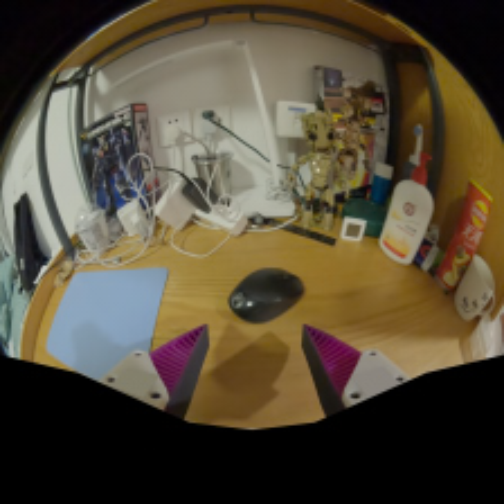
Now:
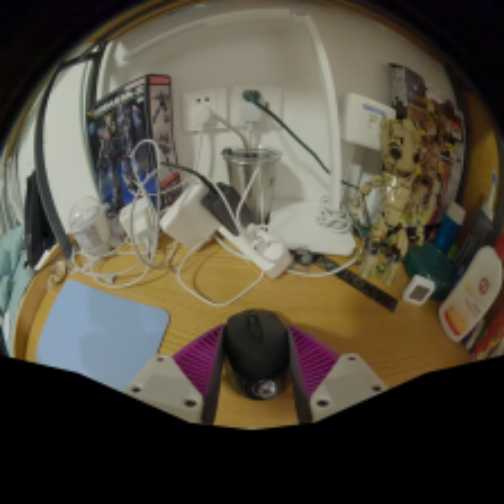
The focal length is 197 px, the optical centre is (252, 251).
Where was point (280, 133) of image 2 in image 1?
[230, 140]
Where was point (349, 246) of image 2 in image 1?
[291, 209]
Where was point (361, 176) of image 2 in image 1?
[296, 160]
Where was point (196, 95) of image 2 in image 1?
[168, 118]
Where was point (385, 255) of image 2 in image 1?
[319, 209]
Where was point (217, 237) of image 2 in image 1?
[193, 219]
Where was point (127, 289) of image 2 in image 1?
[131, 263]
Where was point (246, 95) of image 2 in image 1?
[204, 115]
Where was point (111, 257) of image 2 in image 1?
[112, 248]
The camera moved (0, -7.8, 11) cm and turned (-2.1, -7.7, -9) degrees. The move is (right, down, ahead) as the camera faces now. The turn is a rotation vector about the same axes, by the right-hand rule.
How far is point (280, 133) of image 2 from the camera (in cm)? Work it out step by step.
In image 1: (230, 140)
Lens distortion: too large to triangulate
Estimated depth ~ 30.3 cm
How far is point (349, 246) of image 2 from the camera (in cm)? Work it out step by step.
In image 1: (291, 209)
Lens distortion: too large to triangulate
Estimated depth ~ 28.0 cm
